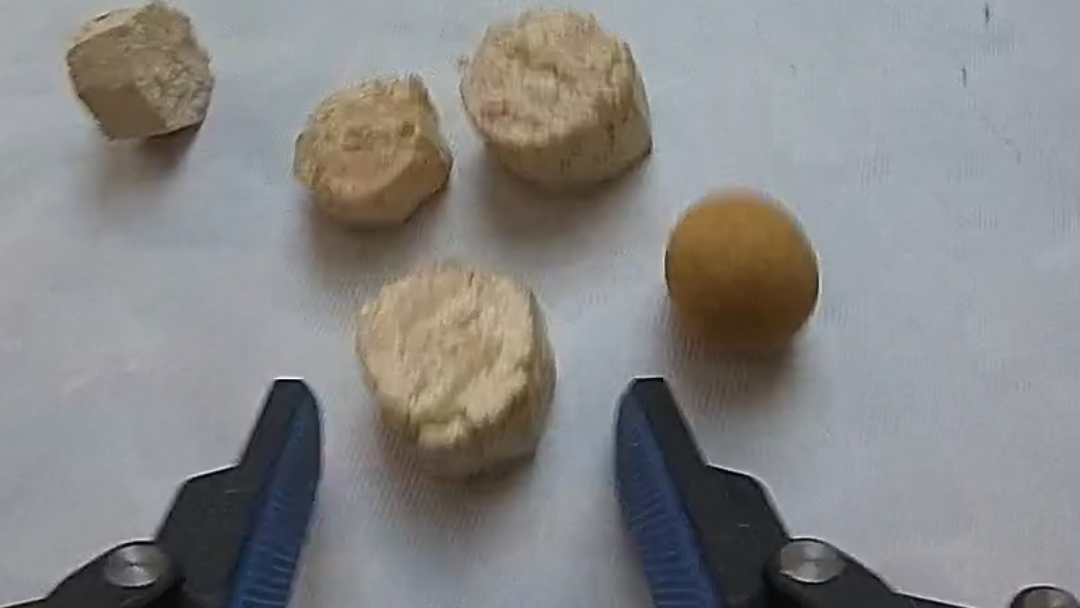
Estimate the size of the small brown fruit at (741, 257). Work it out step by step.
True span ≈ 2.4 cm
Opposite edges: (741, 191), (741, 351)
Apparent span = 351 − 191 = 160 px
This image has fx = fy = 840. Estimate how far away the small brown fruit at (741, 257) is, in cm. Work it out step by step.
Distance = focal length × true span / apparent span = 840 × 2.4 / 160 = 12.6 cm
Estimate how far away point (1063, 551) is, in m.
0.098
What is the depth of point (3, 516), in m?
0.136
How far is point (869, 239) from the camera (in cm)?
13.2
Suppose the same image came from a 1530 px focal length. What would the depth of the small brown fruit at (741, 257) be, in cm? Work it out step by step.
Distance = focal length × true span / apparent span = 1530 × 2.4 / 160 = 22.9 cm
